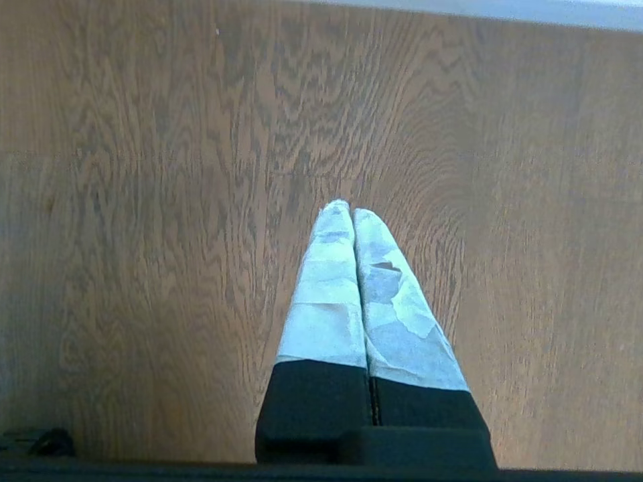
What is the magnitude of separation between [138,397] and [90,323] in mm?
122

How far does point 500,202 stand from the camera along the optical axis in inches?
23.44

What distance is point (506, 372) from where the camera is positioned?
0.61m

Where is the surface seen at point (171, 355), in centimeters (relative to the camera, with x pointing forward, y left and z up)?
(58.4, 20.7, -15.7)

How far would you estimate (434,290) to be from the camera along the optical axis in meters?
0.60

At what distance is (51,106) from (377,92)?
43.3 centimetres

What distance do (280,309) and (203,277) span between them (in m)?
0.11

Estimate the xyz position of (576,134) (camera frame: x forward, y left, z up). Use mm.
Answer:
(594, -348, 145)

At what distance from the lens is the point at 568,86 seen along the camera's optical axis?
58.7 centimetres

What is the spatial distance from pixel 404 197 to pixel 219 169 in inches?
9.92

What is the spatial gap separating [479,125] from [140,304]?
520 millimetres

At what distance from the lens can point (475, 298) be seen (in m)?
0.60

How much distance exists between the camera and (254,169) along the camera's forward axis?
0.57 meters

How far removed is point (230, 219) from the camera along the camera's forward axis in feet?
1.89

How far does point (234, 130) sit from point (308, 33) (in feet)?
0.53

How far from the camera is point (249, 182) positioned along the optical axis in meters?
0.57

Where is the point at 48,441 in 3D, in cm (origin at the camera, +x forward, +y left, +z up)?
(54.7, 35.8, -26.3)

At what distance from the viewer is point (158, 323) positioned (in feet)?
1.91
